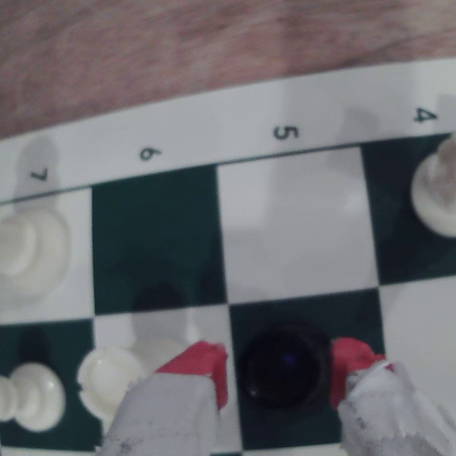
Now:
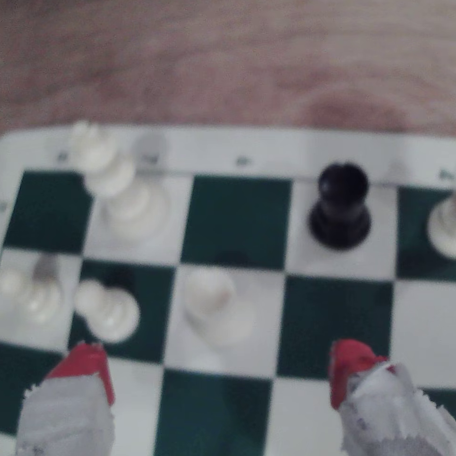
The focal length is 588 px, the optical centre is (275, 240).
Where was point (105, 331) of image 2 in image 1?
[29, 421]
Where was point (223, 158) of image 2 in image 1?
[123, 154]
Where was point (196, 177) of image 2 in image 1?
[95, 188]
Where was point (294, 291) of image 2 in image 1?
[244, 328]
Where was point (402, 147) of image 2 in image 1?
[357, 85]
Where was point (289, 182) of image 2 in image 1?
[213, 168]
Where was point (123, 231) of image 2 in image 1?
[20, 286]
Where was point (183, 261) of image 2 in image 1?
[98, 311]
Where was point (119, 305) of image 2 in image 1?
[35, 384]
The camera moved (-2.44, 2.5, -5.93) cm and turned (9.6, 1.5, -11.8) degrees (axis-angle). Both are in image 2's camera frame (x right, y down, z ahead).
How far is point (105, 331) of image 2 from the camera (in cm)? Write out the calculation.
In image 1: (29, 421)
Lens distortion: too large to triangulate
Depth: about 19.0 cm
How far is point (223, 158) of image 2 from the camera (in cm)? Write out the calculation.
In image 1: (123, 154)
Lens distortion: too large to triangulate
Depth: about 22.0 cm
